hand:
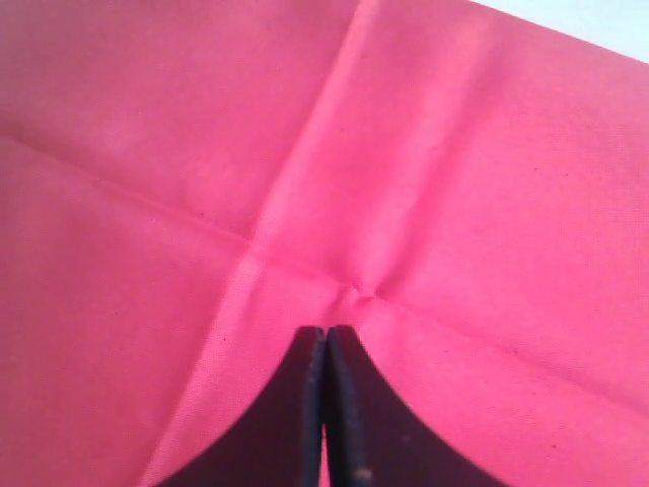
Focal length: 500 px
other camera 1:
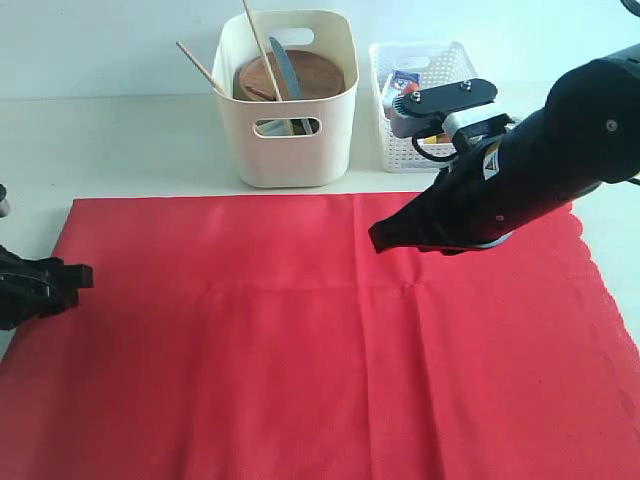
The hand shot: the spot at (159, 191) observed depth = 23.5 centimetres
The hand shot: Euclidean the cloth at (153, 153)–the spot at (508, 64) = 17.2 centimetres
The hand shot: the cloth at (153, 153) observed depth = 23.8 centimetres
